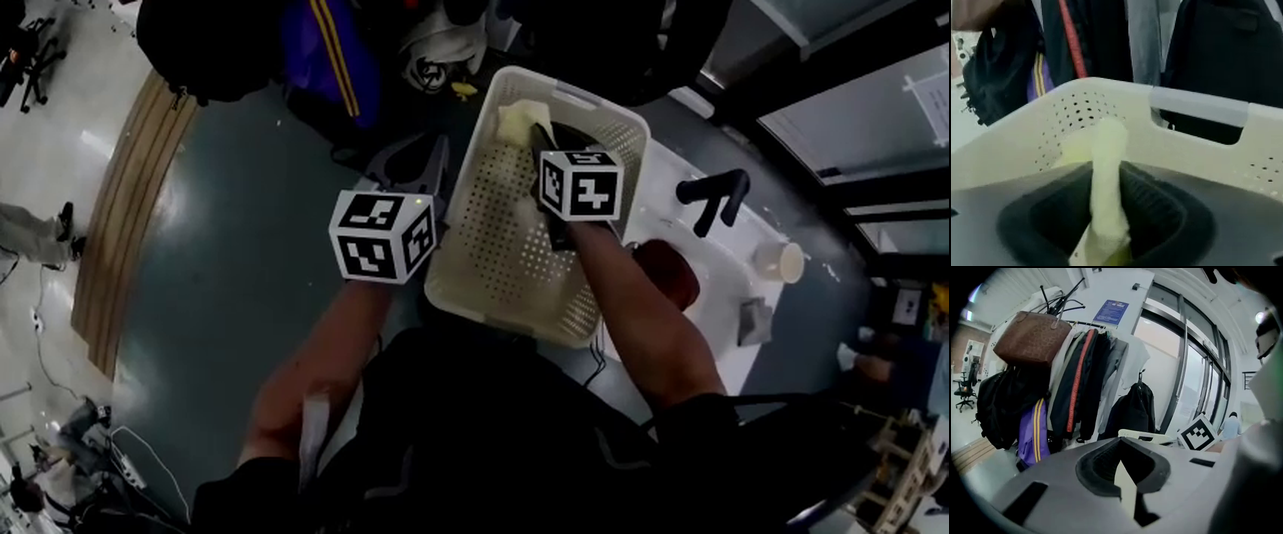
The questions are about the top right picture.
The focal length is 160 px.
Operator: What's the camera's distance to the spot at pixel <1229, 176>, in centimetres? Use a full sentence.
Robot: The range from the camera to the spot at pixel <1229, 176> is 12.4 centimetres.
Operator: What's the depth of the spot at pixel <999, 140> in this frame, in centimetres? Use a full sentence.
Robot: Measured from the camera, the spot at pixel <999, 140> is 12.3 centimetres away.
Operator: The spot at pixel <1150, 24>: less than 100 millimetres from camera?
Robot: No.
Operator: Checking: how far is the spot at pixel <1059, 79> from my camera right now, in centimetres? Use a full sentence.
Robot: The estimated depth of the spot at pixel <1059, 79> from the camera is 44.5 centimetres.
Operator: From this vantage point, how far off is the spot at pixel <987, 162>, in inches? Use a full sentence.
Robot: The z-distance from the camera to the spot at pixel <987, 162> is 4.7 inches.
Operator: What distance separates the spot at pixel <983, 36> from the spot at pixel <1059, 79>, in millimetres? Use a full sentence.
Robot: The segment joining the spot at pixel <983, 36> and the spot at pixel <1059, 79> has a length of 321 millimetres.
